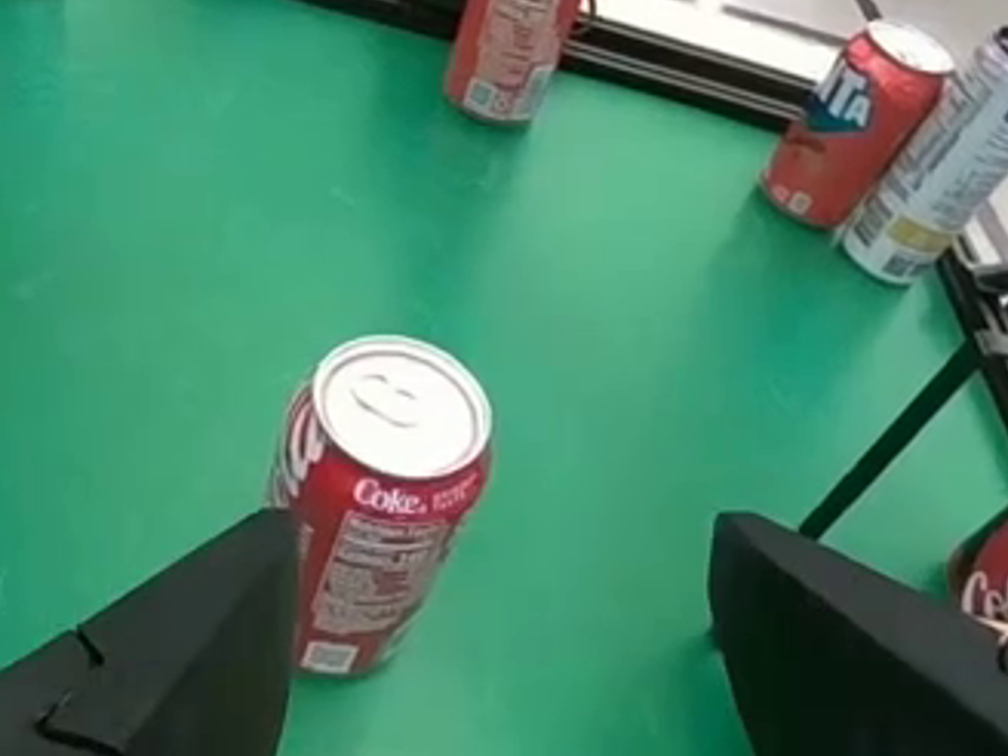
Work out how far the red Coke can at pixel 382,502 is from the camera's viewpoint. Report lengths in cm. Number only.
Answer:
28.4
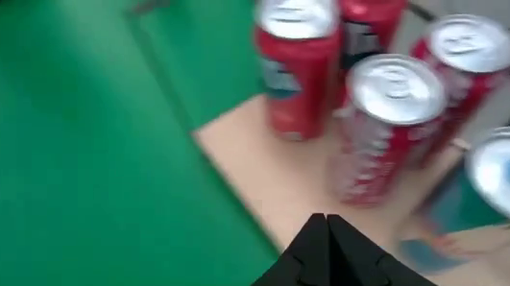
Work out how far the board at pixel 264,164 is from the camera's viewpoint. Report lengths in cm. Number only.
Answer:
29.3
